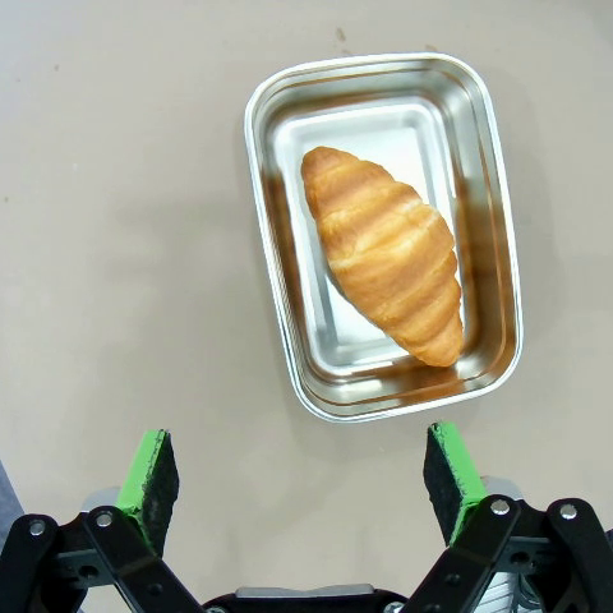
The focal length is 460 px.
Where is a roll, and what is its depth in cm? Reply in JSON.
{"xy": [385, 253], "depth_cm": 24.9}
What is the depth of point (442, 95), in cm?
25.8
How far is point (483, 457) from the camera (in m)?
0.317
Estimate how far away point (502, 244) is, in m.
0.250
